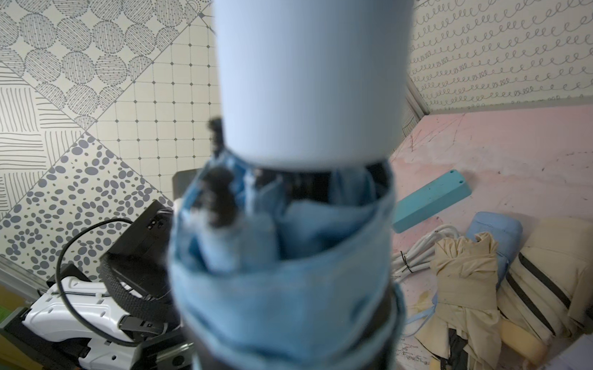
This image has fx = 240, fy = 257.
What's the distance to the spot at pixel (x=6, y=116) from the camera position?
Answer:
~478 mm.
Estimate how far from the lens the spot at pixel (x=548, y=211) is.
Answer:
~362 mm.
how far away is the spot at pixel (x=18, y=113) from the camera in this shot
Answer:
~483 mm.
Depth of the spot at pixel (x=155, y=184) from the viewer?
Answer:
~588 mm.
